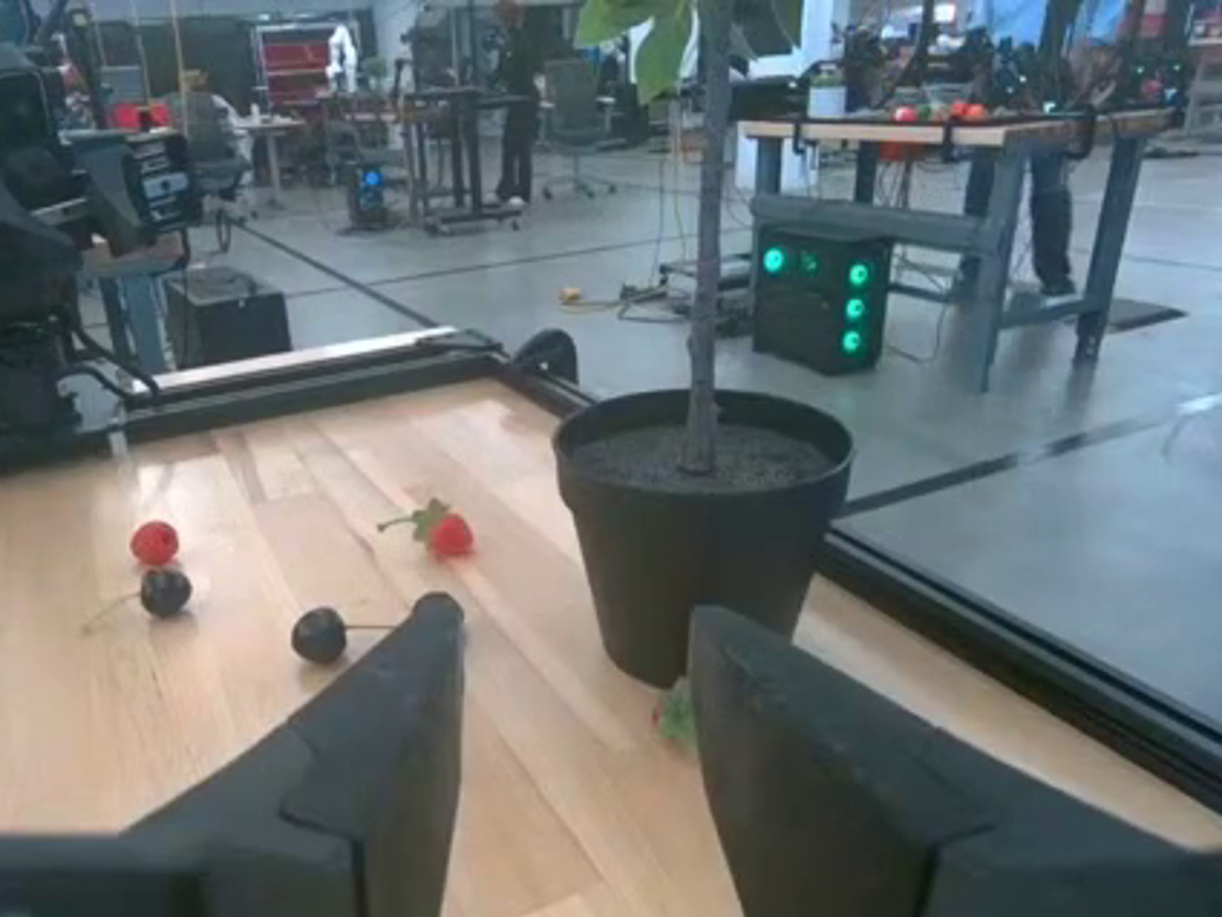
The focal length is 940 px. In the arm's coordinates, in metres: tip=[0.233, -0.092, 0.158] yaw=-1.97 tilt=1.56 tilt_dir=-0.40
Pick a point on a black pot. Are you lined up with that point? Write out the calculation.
Black pot: at (701, 546)
Where the gripper would land if it went straight down: below the picture
Gap right in the picture: about 0.064 m
Gap up in the picture: about 0.224 m
Picture right, in the arm's axes = (cos(yaw), sin(yaw)) = (cos(-1.97), sin(-1.97)) = (-0.389, -0.921)
Picture up, in the arm's axes = (-sin(yaw), cos(yaw)) = (0.921, -0.389)
Move = gap right * picture right + gap up * picture up = 0.064 * (-0.389, -0.921) + 0.224 * (0.921, -0.389) = (0.181, -0.146) m
Target = tip + move = (0.233, -0.092) + (0.181, -0.146) = (0.414, -0.238) m
Length of the move = sqrt(0.181^2 + (-0.146)^2) = 0.233 m
Lined up (within 0.02 m)? 0.233 >= 0.02, so no
